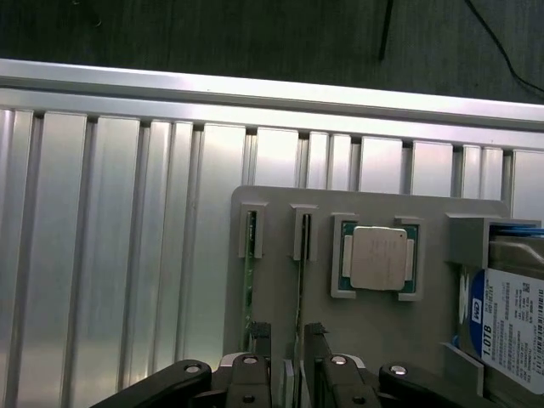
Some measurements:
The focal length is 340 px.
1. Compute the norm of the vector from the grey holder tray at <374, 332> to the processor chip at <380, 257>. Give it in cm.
5.7
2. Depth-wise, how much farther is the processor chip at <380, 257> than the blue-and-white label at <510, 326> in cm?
4.0
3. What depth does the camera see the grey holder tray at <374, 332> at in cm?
24.1
